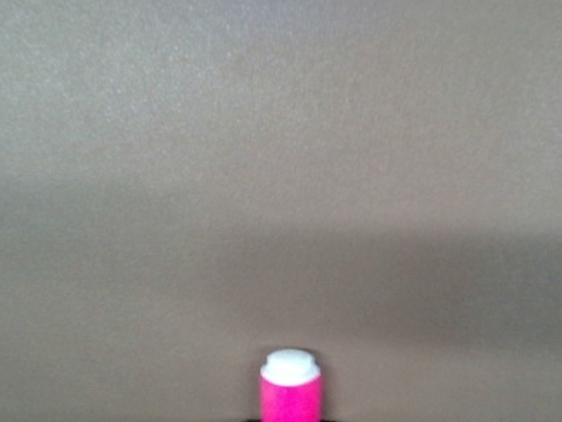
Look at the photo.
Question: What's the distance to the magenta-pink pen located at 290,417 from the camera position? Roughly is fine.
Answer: 14cm

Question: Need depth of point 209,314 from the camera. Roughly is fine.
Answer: 15cm

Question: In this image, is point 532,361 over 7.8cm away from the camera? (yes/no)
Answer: yes

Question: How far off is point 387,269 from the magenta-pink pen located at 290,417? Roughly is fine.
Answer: 5cm

